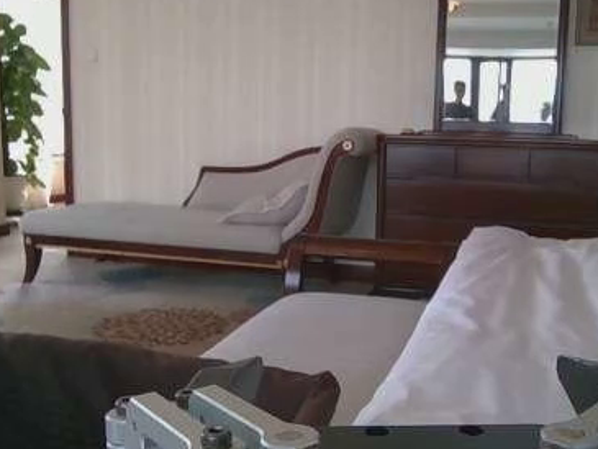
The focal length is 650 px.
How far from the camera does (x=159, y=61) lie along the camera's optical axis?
406.3cm

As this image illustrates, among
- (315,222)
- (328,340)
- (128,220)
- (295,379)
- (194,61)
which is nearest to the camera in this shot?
(295,379)

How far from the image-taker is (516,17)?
3.37 metres

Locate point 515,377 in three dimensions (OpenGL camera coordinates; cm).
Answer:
(23.3, -16.6, -67.7)

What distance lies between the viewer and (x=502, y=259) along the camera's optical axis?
1.30 meters

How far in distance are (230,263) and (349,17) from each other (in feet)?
5.10

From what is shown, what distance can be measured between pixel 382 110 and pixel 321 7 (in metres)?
0.69

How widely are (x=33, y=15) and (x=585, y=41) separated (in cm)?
371.6

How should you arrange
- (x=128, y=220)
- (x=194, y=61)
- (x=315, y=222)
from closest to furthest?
(x=315, y=222), (x=128, y=220), (x=194, y=61)

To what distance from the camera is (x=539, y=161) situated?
3005 mm

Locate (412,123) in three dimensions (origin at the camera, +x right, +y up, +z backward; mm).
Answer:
(647, 573, -3649)

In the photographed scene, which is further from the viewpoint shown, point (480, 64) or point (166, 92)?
point (166, 92)

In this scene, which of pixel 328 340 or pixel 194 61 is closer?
pixel 328 340

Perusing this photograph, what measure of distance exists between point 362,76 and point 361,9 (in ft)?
1.23

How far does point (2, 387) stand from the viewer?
717 mm

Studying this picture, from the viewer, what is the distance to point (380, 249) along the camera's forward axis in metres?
1.80

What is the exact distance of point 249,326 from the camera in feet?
4.96

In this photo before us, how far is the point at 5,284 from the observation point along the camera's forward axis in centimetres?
365.3

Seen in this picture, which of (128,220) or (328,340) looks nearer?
(328,340)

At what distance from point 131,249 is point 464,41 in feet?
6.88

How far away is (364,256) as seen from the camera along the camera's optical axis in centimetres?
180.7

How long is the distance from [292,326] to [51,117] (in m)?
4.36

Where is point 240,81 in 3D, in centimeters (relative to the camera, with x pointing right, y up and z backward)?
(-34.2, 85.3, -392.9)
